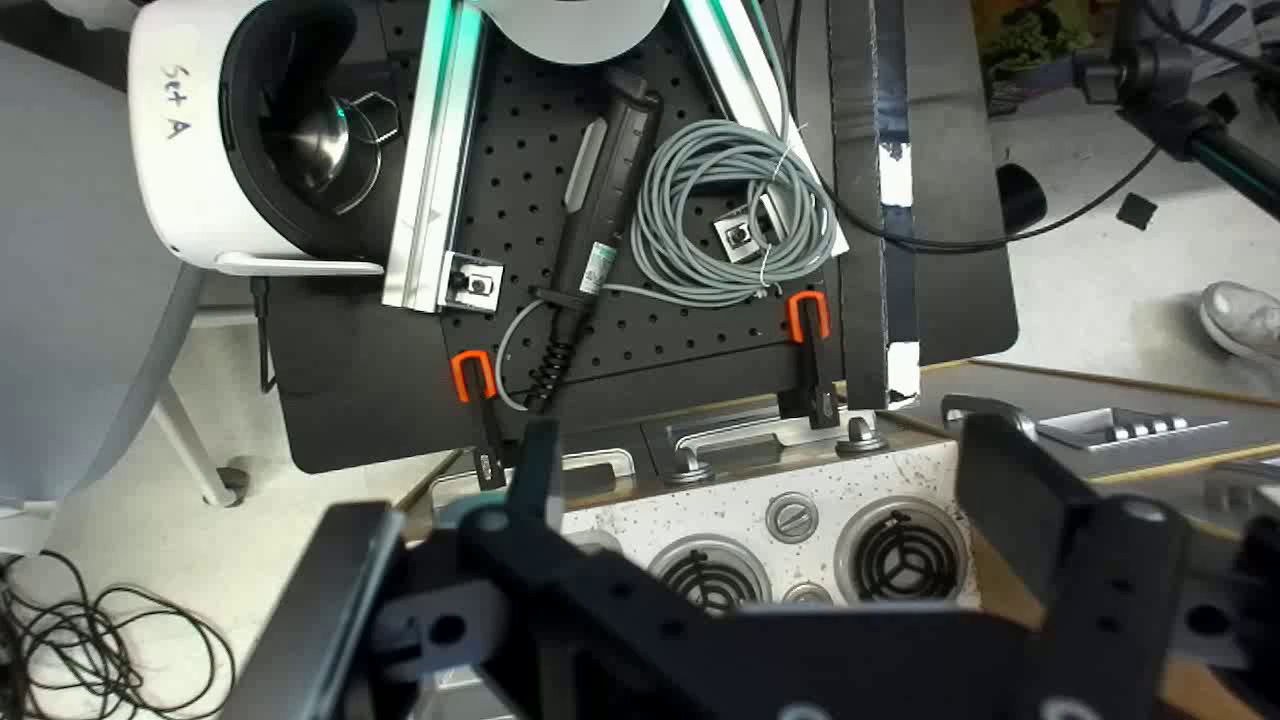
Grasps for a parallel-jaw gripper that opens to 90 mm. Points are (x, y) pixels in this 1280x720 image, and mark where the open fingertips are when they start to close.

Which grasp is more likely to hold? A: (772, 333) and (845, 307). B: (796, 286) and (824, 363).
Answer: A

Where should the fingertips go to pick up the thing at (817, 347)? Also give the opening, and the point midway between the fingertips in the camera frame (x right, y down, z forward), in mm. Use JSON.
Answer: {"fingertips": [[775, 394], [865, 380]], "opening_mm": 71, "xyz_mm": [142, 21, 574]}

